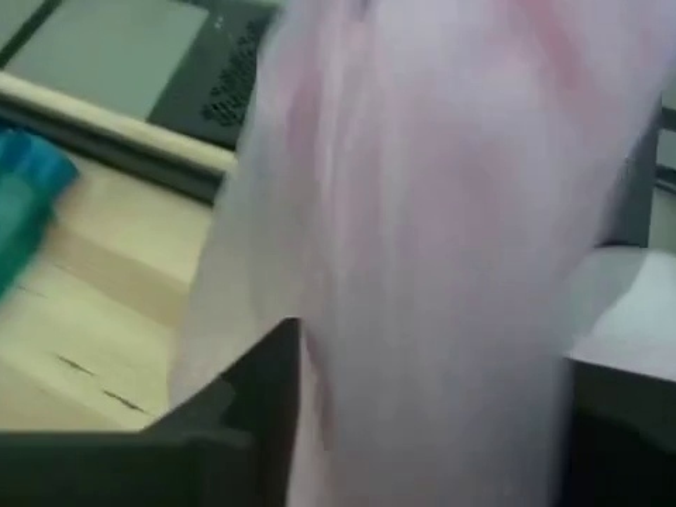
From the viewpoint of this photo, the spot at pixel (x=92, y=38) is 1447 mm away.
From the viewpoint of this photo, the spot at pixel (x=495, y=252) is 120 mm away.
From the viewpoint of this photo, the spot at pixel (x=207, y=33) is 626 mm away.
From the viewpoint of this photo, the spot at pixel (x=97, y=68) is 1391 mm away.
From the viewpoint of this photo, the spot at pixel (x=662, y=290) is 152 mm away.
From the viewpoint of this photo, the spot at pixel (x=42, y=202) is 289 mm away.
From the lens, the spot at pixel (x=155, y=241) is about 288 mm away.
